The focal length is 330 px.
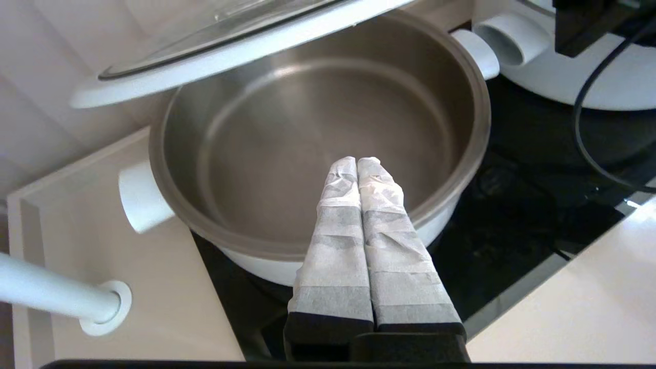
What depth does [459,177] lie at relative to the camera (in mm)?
260

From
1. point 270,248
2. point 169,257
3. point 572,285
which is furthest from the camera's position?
point 169,257

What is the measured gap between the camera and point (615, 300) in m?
0.309

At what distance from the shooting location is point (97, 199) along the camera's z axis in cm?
42.9

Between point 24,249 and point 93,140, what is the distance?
0.163m

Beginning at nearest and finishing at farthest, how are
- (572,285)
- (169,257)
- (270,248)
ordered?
(270,248), (572,285), (169,257)

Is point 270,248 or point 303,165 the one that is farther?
point 303,165

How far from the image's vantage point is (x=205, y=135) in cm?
41.0

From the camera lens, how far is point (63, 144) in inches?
17.80

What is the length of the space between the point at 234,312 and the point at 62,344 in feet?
0.586

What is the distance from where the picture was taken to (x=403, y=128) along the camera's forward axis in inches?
16.12

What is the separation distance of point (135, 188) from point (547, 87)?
0.487 metres

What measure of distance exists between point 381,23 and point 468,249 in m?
0.283

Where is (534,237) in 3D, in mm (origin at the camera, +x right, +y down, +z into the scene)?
(216, 49, 346)

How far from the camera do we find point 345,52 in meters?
0.452

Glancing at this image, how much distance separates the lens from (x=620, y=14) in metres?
0.215

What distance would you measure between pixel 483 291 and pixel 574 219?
5.19 inches

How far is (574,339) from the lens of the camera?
296 millimetres

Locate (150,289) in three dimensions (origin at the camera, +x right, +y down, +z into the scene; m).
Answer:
(-0.192, 0.107, 0.358)

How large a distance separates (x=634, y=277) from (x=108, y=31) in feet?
2.058

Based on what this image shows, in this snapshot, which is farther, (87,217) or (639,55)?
(87,217)

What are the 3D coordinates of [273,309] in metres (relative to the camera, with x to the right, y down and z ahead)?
(-0.055, 0.119, 0.335)
